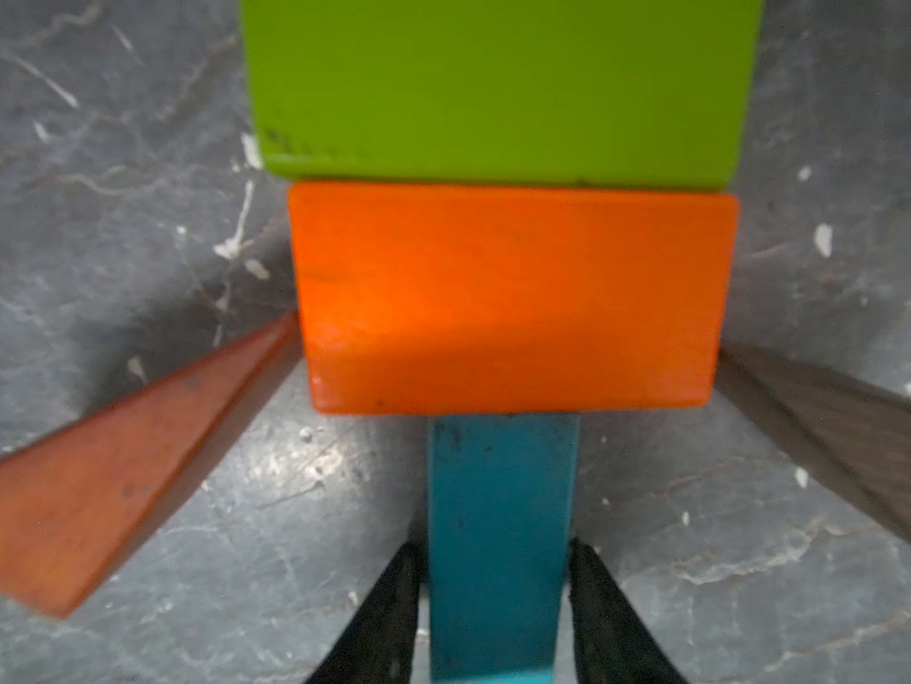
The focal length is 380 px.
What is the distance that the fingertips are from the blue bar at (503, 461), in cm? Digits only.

3.3

